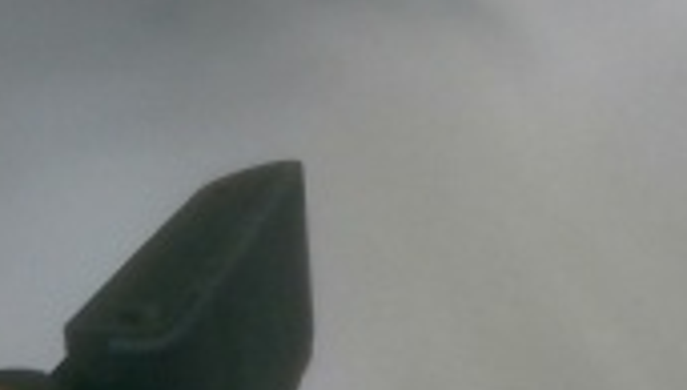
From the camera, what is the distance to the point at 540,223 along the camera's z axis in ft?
0.734

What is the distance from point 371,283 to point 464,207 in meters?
0.033

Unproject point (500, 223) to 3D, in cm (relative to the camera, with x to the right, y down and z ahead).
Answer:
(4.1, 0.7, 22.6)

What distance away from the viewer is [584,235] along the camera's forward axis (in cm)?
21.9

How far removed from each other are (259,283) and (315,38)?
0.205 metres

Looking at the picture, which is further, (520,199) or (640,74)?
(640,74)

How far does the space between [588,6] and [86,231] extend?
0.542 feet

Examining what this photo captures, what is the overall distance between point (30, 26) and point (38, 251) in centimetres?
9.5

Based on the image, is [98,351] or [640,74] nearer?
[98,351]

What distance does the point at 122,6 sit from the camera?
305 millimetres

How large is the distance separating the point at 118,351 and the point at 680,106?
212 mm

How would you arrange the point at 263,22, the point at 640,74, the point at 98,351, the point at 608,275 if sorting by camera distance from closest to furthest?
the point at 98,351, the point at 608,275, the point at 640,74, the point at 263,22

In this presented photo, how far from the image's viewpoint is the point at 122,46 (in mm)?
292

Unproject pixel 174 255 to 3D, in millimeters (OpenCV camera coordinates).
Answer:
(-14, 5, 82)

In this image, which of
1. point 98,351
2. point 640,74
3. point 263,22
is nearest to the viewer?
point 98,351

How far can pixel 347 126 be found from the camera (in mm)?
255

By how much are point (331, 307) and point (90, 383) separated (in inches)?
5.85

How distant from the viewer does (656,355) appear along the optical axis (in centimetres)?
19.4

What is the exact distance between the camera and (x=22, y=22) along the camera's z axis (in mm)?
305

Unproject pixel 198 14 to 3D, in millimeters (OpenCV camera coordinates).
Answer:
(-46, -59, 297)

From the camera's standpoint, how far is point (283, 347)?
0.304ft

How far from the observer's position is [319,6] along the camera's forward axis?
0.293 meters
